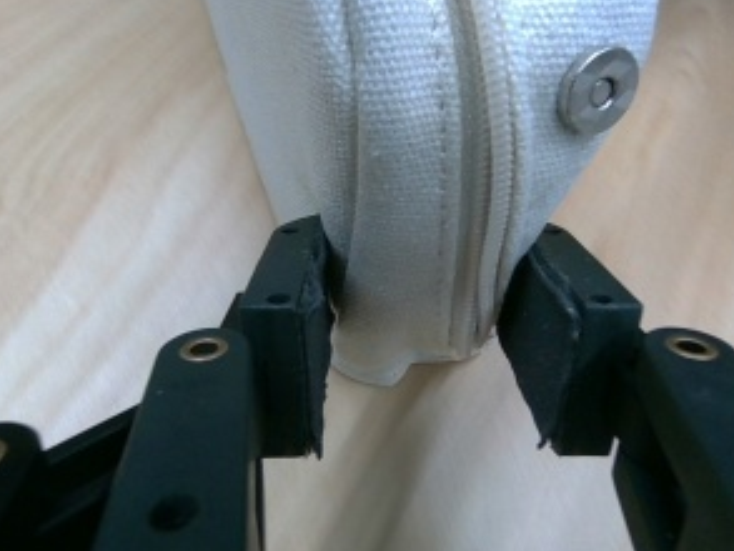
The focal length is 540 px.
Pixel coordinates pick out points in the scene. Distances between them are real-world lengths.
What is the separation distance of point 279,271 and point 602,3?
5.8cm

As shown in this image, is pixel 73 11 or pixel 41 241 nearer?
pixel 41 241

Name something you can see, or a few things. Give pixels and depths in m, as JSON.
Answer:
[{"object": "pouch", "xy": [439, 126], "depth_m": 0.072}, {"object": "round silver metal snap stud", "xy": [599, 91], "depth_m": 0.071}]

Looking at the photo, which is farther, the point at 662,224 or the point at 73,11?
the point at 73,11

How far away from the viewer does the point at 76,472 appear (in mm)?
63

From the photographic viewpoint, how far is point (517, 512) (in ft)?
0.394

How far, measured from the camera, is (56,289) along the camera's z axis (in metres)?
0.139

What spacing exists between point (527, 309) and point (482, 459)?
0.171 ft

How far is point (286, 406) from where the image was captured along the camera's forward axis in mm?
80

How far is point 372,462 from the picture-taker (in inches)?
4.85

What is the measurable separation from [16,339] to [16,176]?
0.053 metres

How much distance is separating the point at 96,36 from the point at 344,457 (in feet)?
0.547

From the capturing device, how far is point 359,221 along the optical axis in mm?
83

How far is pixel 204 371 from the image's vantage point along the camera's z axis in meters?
0.069

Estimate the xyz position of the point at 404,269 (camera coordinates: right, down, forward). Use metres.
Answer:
(0.006, -0.001, 0.088)

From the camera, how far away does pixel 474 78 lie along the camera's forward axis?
69mm

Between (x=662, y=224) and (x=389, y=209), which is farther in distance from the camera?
(x=662, y=224)

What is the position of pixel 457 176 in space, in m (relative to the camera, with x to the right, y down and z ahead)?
(0.013, -0.014, 0.077)
